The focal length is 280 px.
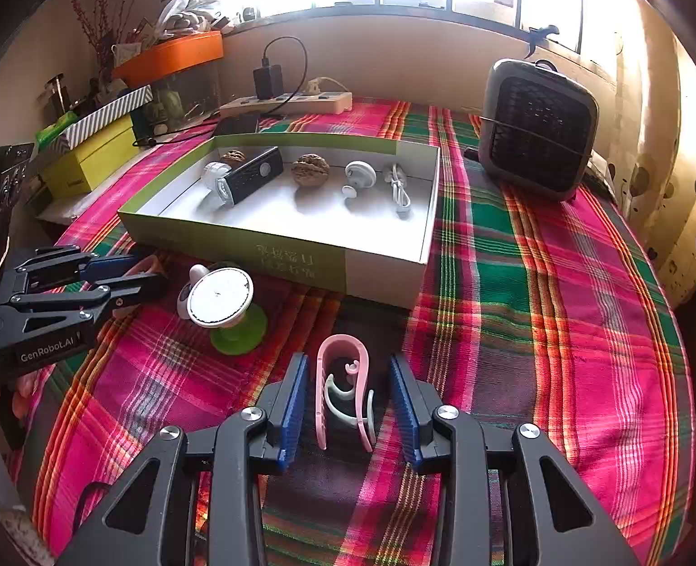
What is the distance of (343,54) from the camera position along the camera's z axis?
438 millimetres

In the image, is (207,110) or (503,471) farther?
(207,110)

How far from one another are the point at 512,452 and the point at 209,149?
0.35 metres

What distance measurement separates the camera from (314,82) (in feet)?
1.31

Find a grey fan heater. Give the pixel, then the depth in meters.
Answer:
(537, 127), 0.182 meters

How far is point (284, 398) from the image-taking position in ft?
0.28

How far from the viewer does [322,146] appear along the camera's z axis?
24.0 cm

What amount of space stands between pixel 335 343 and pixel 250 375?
47mm

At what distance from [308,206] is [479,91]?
0.48 m

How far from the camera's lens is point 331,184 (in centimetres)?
23.1

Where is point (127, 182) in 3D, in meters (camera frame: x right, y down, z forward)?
(-0.330, -0.154, 0.298)

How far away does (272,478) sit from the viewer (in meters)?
0.09

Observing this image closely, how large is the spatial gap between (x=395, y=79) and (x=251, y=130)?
33.4cm

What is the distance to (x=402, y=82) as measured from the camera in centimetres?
45.5

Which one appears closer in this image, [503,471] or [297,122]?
[503,471]

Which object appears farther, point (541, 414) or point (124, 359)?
point (124, 359)

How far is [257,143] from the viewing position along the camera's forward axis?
25.4 centimetres

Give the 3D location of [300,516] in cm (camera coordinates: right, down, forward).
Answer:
(-1.9, 9.5, 8.2)
